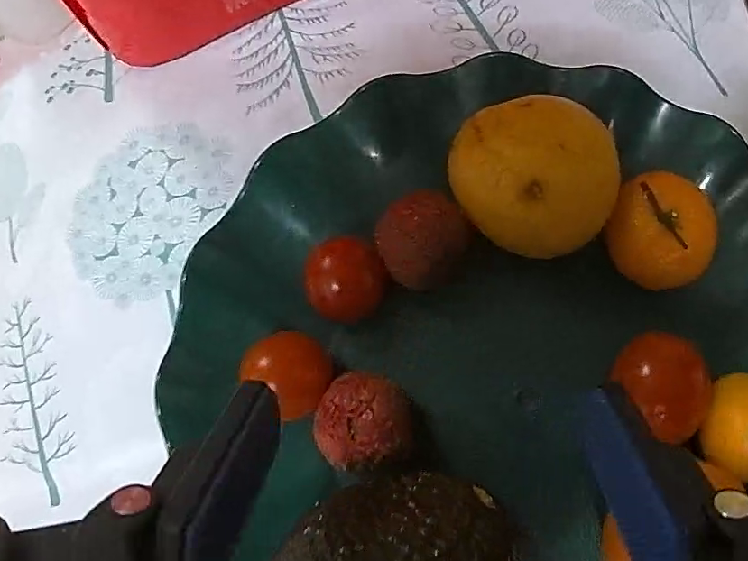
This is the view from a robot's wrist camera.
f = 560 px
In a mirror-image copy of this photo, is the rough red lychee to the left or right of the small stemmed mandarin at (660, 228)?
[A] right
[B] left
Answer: [A] right
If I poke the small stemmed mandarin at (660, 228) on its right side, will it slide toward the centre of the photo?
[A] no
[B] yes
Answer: [B] yes
